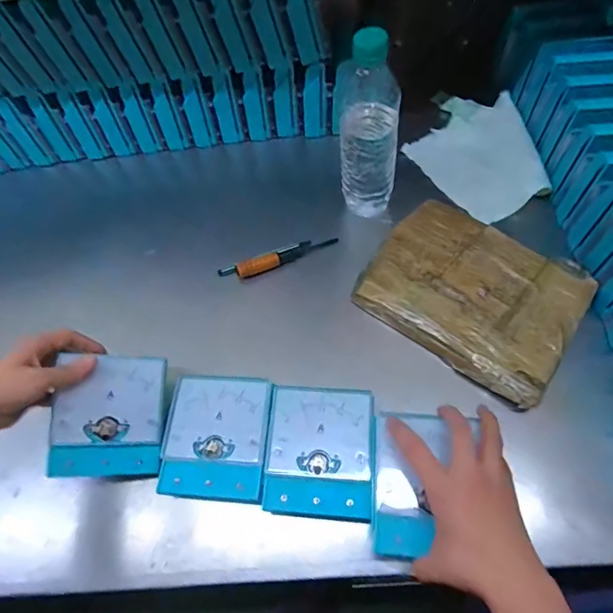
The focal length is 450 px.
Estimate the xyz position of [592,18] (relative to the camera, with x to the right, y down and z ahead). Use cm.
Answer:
(35.6, -35.8, 55.5)

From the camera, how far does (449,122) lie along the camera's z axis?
2.176ft

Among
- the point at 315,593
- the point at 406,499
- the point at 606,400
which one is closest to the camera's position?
the point at 406,499

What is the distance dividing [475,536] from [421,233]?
0.338 metres

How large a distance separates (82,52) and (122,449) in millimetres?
481

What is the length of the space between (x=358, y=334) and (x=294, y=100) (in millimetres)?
459

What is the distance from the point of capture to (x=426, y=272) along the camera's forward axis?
1.687 feet

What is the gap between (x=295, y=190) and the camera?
0.905m

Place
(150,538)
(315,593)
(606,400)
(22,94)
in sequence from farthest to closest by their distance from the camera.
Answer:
(150,538), (315,593), (22,94), (606,400)

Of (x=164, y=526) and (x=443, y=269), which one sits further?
(x=164, y=526)

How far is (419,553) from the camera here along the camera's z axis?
35.5 cm

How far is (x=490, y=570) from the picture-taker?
11.71 inches

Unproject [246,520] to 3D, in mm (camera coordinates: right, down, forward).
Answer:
(-150, 532, 1107)

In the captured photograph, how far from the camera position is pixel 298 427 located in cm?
43.0

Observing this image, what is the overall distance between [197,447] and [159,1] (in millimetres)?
492

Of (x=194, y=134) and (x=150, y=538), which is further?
(x=150, y=538)

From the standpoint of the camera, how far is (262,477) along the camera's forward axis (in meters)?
0.413

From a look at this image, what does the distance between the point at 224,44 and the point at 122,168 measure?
0.882ft

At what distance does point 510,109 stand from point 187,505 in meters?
1.080

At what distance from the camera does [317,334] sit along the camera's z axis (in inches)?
36.51

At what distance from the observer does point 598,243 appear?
1.627 feet

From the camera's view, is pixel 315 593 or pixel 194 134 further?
pixel 315 593

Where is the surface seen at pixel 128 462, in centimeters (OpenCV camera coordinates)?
(-17.3, 15.2, 43.3)
